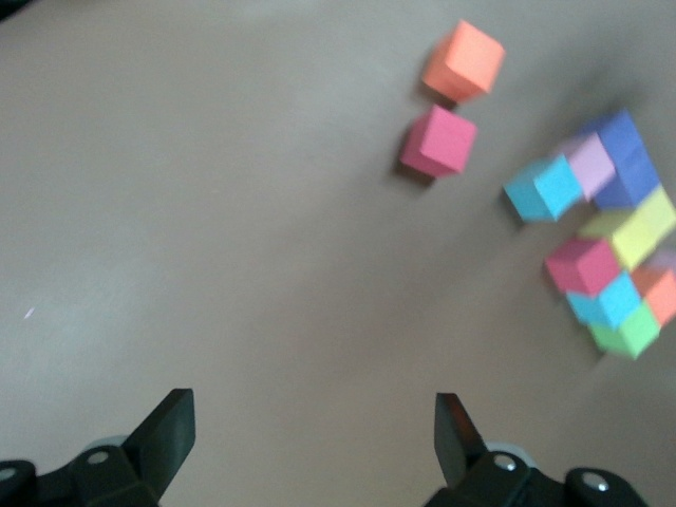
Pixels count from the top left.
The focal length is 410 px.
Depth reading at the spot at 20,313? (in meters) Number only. 0.433
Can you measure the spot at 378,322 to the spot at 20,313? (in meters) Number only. 0.409
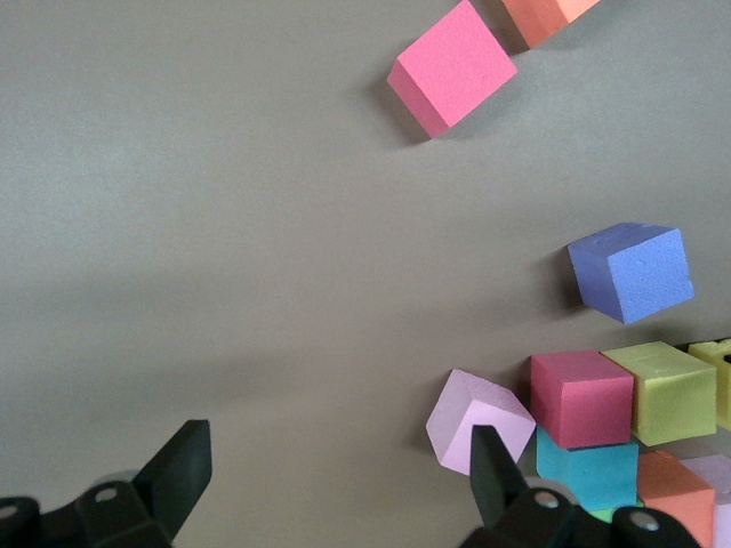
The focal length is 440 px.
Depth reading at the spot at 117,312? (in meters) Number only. 0.371
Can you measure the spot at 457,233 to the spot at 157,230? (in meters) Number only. 0.250
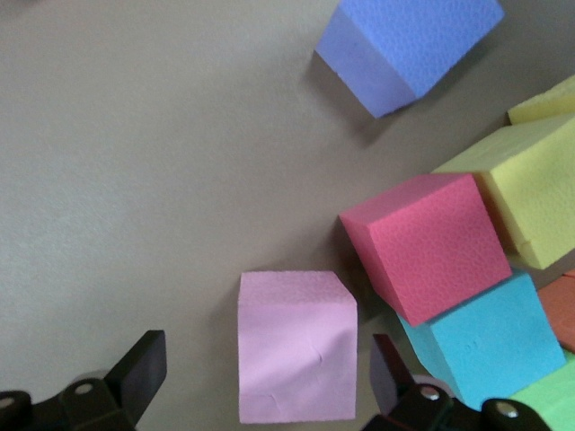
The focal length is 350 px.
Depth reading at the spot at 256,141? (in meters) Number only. 0.219
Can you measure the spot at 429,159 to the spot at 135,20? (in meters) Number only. 0.202
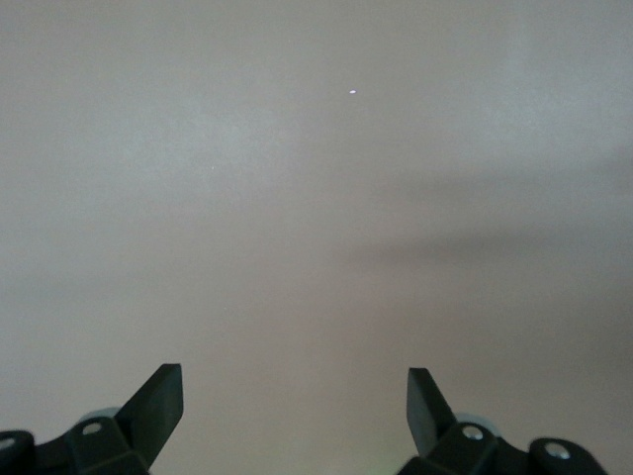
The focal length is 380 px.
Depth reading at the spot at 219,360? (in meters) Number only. 0.645
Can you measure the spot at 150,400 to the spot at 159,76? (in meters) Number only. 0.550
